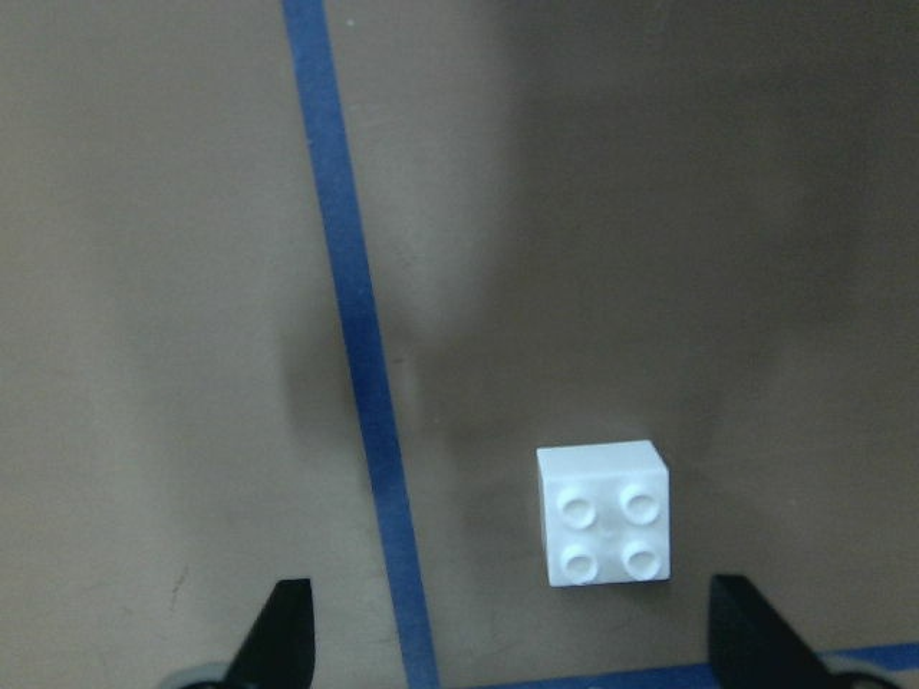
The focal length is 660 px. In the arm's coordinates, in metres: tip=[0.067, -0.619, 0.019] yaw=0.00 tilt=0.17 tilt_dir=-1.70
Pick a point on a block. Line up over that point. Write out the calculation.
Block: pixel (603, 511)
Where the gripper would land: (509, 526)
Offset right in the image ≈ 0.022 m
Offset up in the image ≈ 0.013 m
Image right, in the arm's axes = (cos(yaw), sin(yaw)) = (cos(0.00), sin(0.00)) = (1.000, 0.000)
Image up, in the arm's axes = (-sin(yaw), cos(yaw)) = (0.000, 1.000)
Move = offset right × image right + offset up × image up = 0.022 × (1.000, 0.000) + 0.013 × (0.000, 1.000) = (0.022, 0.013) m
New position = tip + move = (0.067, -0.619) + (0.022, 0.013) = (0.089, -0.606) m
Length of the move = √(0.022² + 0.013²) = 0.026 m
Lined up to begin with (within 0.02 m)? 0.026 ≥ 0.02, so no
